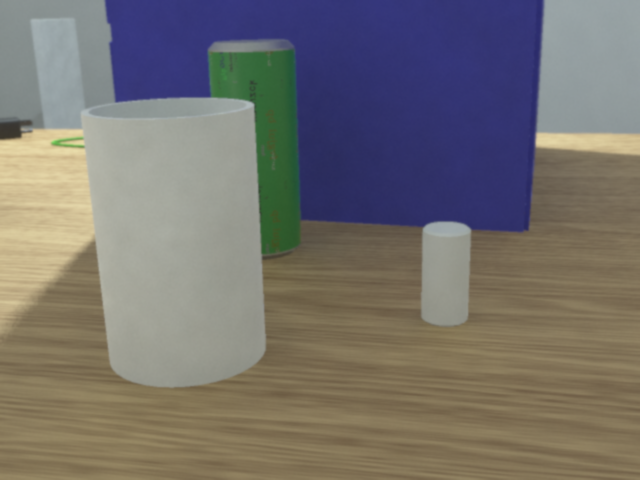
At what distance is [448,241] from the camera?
14.00 inches

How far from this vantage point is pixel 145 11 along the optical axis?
551mm

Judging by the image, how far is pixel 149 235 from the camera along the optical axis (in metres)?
0.30

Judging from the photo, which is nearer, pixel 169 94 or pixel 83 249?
pixel 83 249

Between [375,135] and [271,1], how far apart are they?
0.12 m

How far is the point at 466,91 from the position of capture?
0.50 meters

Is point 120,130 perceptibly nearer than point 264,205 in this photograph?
Yes

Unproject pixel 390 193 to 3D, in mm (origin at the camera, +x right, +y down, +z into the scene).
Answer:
(51, -33, 539)

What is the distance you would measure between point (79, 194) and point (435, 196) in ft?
1.06

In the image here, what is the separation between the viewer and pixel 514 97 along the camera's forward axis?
1.627 feet

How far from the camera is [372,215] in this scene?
54.8cm

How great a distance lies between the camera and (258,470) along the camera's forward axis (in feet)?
0.85

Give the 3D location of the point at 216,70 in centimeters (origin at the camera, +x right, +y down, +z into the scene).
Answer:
(-6.2, -10.1, 44.6)

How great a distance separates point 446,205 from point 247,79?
17.5 centimetres

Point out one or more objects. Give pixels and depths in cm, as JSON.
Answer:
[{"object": "mug", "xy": [177, 237], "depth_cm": 29.8}]

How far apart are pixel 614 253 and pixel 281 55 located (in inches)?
9.50

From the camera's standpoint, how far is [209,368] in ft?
1.04

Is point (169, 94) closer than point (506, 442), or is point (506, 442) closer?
point (506, 442)
